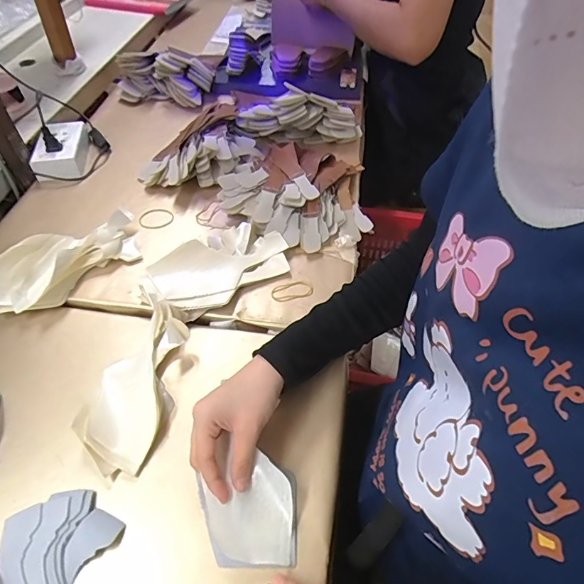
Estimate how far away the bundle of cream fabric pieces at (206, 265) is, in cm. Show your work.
Edge pixels: (149, 302), (278, 233)
Actual size ~ 19.5 cm
Apparent size = sqrt((278 - 149)**2 + (302 - 233)**2) = 146 px
Focal length ~ 430 px
Distance = focal length * actual size / apparent size = 430 * 19.5 / 146 = 57.4 cm
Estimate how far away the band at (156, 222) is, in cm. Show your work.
Edge pixels: (138, 219), (174, 219)
Actual size ~ 5.4 cm
Apparent size = 174 - 138 = 36 px
Distance = focal length * actual size / apparent size = 430 * 5.4 / 36 = 64.5 cm
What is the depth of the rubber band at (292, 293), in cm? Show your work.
Edge pixels: (270, 295), (312, 286)
Actual size ~ 5.6 cm
Apparent size = sqrt((312 - 270)**2 + (295 - 286)**2) = 43 px
Distance = focal length * actual size / apparent size = 430 * 5.6 / 43 = 56.0 cm
